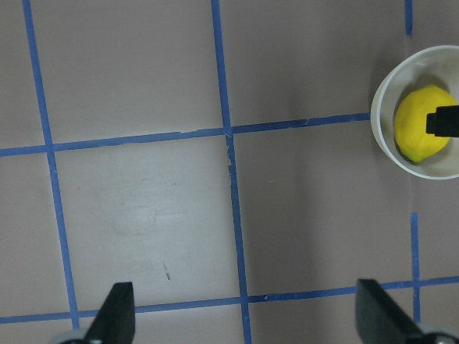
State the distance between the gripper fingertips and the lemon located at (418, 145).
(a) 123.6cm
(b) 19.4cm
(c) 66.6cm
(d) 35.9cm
d
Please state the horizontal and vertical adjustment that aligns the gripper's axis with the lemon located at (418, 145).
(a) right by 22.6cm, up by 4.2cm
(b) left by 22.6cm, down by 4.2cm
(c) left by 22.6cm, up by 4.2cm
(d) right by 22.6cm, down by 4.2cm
a
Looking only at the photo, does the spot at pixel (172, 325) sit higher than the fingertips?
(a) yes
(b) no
b
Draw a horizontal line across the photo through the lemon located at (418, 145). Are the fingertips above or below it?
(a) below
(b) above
a
